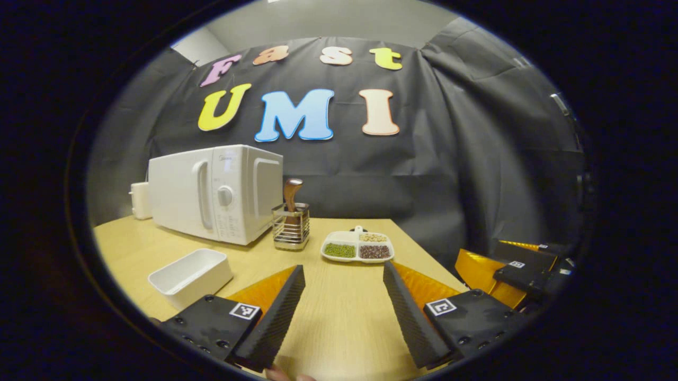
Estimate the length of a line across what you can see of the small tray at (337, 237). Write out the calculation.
Physical size ≈ 17.4 cm
Opposite edges: (323, 242), (392, 245)
Size in pixels = √((392 − 323)² + (245 − 242)²) = 69 px
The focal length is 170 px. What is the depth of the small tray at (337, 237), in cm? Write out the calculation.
Depth = focal length × physical size / size in pixels = 170 × 17.4 / 69 = 42.9 cm
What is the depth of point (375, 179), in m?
0.698
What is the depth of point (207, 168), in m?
0.310
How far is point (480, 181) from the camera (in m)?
0.500
